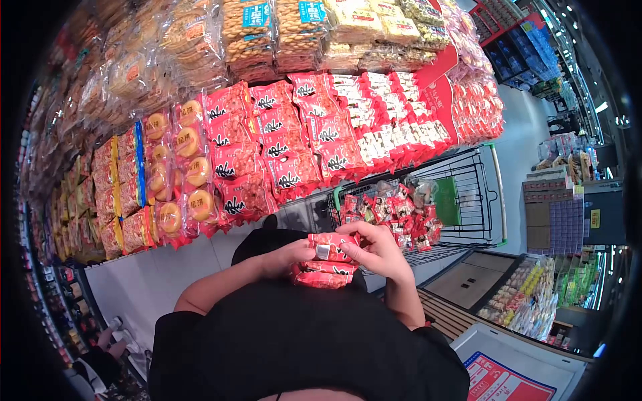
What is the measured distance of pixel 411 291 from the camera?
13.06 inches

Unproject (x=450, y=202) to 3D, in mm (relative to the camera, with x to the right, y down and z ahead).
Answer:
(667, 18, 969)

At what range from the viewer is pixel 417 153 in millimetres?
503

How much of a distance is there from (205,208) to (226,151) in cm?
10.7

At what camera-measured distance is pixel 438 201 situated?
1.012 metres

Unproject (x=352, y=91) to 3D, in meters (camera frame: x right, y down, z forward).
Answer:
(0.064, -0.278, 0.476)

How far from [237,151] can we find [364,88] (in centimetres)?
35.9

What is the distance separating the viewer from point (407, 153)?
0.485 metres

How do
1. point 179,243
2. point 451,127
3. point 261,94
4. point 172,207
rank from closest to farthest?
point 172,207 < point 179,243 < point 261,94 < point 451,127

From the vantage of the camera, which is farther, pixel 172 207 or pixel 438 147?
pixel 438 147

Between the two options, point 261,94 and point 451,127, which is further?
point 451,127

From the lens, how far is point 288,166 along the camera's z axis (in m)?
0.381

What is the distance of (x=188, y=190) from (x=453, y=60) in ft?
2.244

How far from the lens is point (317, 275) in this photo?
0.305m

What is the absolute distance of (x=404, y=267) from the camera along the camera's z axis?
0.321 m

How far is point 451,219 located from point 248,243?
133.4cm

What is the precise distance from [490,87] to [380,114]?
73.5 cm

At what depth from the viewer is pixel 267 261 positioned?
30.9cm

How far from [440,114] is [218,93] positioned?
0.577 meters

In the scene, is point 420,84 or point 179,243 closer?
point 179,243

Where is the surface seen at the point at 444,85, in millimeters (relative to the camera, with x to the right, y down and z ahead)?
(333, -323, 446)

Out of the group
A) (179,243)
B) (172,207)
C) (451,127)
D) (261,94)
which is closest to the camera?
(172,207)

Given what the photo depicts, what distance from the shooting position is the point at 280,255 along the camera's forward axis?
298 millimetres
